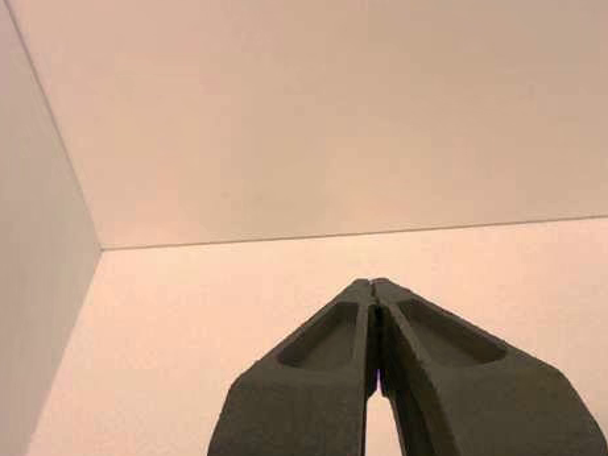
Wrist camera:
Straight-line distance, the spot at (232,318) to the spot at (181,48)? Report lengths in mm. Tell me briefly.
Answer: Somewhere around 282 mm.
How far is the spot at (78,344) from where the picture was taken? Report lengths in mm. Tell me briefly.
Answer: Roughly 612 mm from the viewpoint.
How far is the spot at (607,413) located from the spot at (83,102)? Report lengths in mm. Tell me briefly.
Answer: Close to 586 mm.
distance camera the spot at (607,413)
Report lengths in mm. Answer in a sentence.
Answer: It's roughly 500 mm from the lens.
